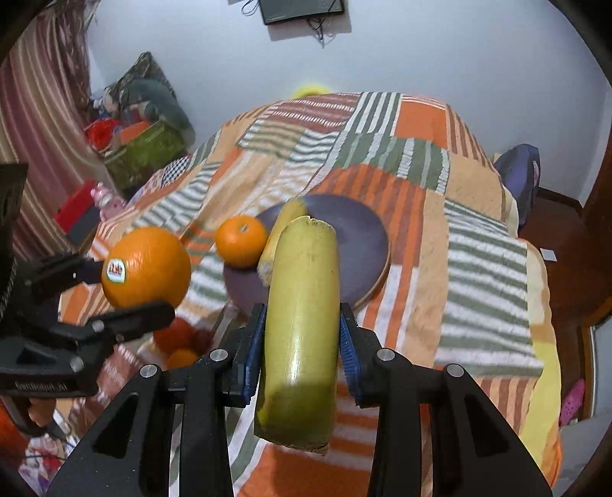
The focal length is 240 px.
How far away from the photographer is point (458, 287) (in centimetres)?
19.7

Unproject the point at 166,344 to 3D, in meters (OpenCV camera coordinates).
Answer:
(-0.131, 0.090, 0.197)

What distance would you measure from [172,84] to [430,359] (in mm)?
1799

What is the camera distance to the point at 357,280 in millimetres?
225

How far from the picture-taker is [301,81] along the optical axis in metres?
1.009

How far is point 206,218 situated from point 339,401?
31.7 cm

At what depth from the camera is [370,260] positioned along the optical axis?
234 mm

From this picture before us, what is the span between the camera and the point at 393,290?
217mm

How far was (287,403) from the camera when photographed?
74mm

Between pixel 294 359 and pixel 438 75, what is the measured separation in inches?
52.48

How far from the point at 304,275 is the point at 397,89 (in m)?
1.266

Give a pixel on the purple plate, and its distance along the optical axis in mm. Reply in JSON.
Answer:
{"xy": [363, 244], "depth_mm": 250}

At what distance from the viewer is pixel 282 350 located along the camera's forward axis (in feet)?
0.284

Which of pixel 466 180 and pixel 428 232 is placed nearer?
pixel 428 232

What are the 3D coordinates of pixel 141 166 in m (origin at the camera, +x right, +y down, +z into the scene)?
(-0.963, -0.532, 1.139)

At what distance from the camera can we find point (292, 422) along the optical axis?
0.071 m

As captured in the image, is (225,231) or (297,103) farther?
(297,103)

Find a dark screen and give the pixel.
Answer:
(301,9)

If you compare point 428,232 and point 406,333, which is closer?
point 406,333
